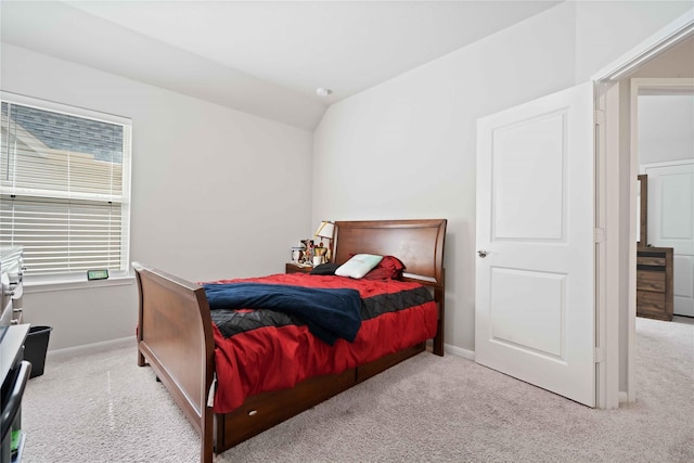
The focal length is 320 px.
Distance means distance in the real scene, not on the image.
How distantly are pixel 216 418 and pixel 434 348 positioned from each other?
195 cm

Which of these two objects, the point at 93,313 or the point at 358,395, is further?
the point at 93,313

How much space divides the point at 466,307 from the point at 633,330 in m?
1.11

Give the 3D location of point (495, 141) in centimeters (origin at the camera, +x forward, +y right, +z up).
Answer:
(255, 118, 72)

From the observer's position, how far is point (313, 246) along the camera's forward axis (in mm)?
4180

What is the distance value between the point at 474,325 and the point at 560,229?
3.58 feet

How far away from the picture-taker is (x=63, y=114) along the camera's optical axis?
279cm

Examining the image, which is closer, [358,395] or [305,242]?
[358,395]

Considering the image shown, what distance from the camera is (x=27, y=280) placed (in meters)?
2.66

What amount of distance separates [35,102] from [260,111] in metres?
2.03

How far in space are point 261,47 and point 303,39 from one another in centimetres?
41

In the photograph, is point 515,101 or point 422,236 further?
point 422,236

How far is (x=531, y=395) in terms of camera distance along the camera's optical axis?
214cm

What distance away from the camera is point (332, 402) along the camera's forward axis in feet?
6.58

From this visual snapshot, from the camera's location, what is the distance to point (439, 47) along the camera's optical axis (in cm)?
289

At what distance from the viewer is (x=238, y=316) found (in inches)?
65.7

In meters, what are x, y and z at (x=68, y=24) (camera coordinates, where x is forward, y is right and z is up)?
(2.48, -2.15, 1.60)

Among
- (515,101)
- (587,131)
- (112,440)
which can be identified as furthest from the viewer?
(515,101)

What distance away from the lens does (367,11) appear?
2.43 meters

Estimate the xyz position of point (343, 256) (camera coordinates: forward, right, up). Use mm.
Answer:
(3760, -45, -293)

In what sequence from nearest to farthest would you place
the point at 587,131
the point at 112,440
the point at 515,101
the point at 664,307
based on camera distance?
the point at 112,440 < the point at 587,131 < the point at 515,101 < the point at 664,307

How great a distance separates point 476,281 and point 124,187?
337 cm

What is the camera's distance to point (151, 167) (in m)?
3.19
